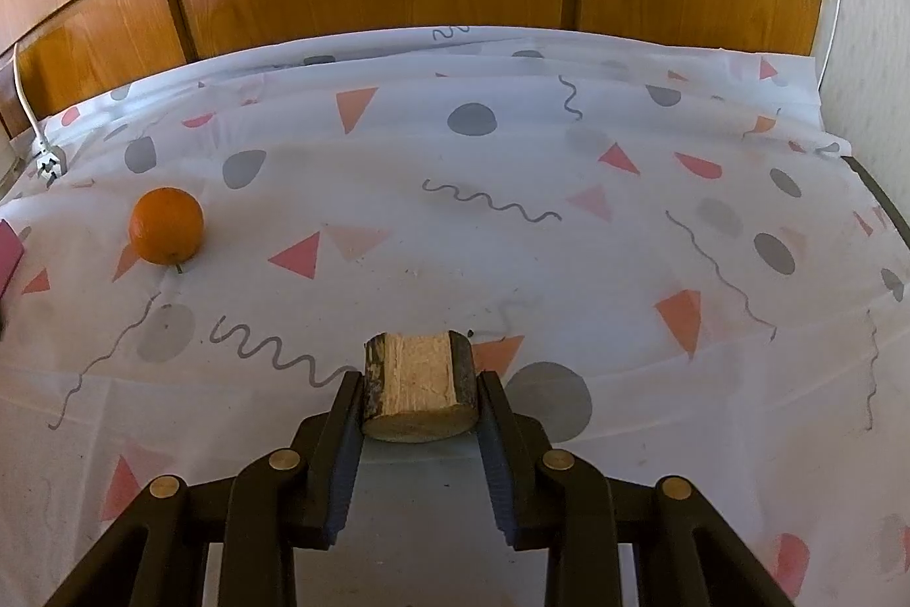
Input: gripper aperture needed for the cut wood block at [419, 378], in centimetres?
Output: My estimate is 2.9 centimetres.
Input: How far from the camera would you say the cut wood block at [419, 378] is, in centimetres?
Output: The cut wood block at [419, 378] sits about 10.2 centimetres away.
